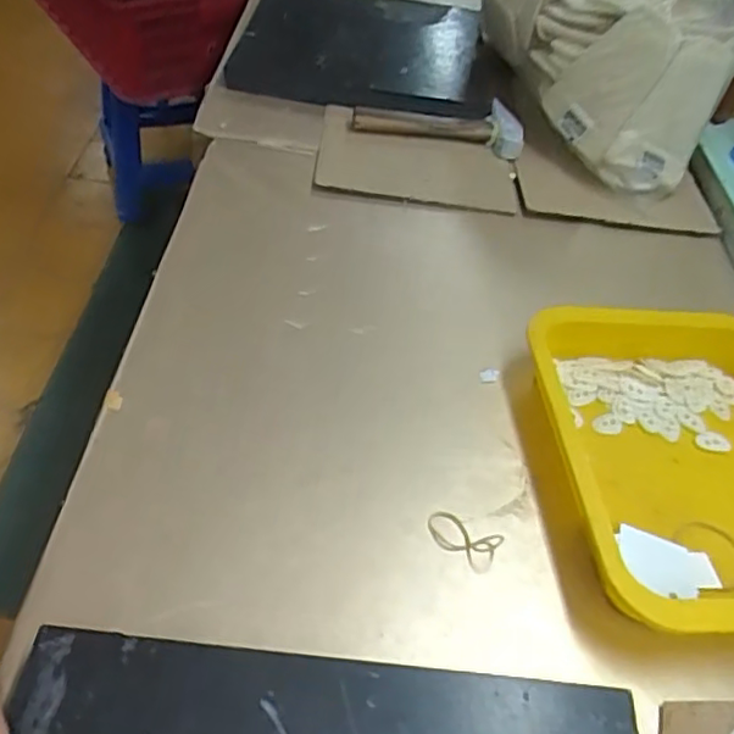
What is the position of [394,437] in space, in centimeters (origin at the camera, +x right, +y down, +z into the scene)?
(1.9, 4.9, 50.0)

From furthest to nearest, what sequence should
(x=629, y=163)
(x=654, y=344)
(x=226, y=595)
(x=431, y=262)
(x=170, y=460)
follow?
1. (x=629, y=163)
2. (x=431, y=262)
3. (x=654, y=344)
4. (x=170, y=460)
5. (x=226, y=595)

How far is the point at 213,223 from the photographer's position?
0.66 m

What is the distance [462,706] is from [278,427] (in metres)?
0.22

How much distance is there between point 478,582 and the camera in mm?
429

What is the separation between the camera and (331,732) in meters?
0.34

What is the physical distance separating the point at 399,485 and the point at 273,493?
0.08m

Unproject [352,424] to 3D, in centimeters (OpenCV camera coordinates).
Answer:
(-1.0, 4.1, 50.5)

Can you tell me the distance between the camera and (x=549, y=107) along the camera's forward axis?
2.470ft

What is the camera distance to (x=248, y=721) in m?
0.34

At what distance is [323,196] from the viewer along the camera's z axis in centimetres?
70.2

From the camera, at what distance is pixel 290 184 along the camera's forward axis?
71.2 cm

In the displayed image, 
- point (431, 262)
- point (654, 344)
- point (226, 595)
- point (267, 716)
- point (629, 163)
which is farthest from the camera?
point (629, 163)

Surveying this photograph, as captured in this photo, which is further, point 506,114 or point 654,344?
point 506,114

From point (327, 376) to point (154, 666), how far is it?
24.5 cm

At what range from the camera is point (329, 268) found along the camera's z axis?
61.2 cm

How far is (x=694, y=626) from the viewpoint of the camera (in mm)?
385

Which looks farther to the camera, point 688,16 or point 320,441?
point 688,16

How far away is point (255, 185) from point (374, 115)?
0.16 m

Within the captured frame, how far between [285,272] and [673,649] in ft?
1.31

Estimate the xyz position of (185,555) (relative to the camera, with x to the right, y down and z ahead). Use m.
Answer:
(-0.106, 0.110, 0.418)

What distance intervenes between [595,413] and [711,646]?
0.18 metres
